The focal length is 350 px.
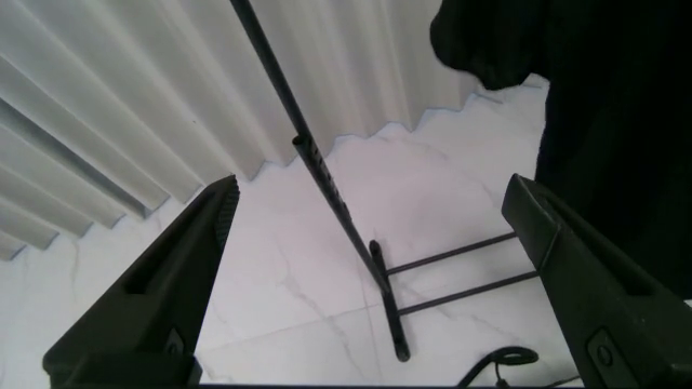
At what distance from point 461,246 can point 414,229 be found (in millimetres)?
166

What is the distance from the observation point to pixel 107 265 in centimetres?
149.3

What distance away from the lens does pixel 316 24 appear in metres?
1.135

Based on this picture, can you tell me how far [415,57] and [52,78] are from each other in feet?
3.939

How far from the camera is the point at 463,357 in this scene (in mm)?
964

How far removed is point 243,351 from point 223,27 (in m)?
1.011

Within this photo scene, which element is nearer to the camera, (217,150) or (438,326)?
(438,326)

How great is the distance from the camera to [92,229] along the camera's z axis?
64.19 inches

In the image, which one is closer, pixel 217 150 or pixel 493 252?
pixel 493 252

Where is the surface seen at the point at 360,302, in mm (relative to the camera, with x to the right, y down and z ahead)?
(53, 332, 1125)

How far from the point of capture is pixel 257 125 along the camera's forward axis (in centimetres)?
136.1

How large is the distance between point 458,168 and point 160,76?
1082 millimetres

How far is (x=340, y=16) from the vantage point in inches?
44.41

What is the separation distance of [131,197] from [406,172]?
1203 millimetres

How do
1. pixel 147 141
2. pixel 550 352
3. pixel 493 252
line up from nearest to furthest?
pixel 550 352
pixel 493 252
pixel 147 141

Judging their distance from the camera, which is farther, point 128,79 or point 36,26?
point 128,79

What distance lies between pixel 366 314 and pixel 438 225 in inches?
15.43

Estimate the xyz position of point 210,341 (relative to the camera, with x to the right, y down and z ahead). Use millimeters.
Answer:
(-445, 481, 1171)

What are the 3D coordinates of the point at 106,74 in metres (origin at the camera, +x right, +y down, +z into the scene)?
(-0.735, -0.385, 1.079)

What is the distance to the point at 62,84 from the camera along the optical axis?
1078 millimetres

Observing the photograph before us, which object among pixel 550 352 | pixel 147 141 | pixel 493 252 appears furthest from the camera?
pixel 147 141

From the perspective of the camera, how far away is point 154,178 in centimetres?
144.2

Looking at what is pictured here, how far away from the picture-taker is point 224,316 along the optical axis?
1.220 meters
